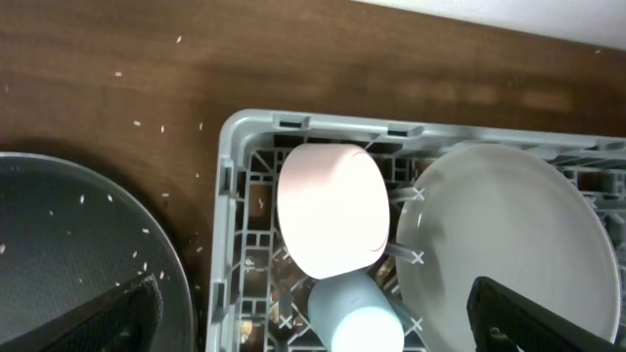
What is the Euclidean distance from the gripper fingertips to the blue cup?
A: 7.9 cm
B: 16.0 cm
C: 32.5 cm
-> B
lateral delta fingertips to the plate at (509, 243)
A: left: 14.4 cm
B: right: 14.4 cm
-> B
my fingertips and the white bowl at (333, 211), less than 7 cm apart?
A: No
B: Yes
-> A
Quick check: fingertips to the plate, along the approach axis, how far?
A: 22.4 cm
B: 11.8 cm
-> B
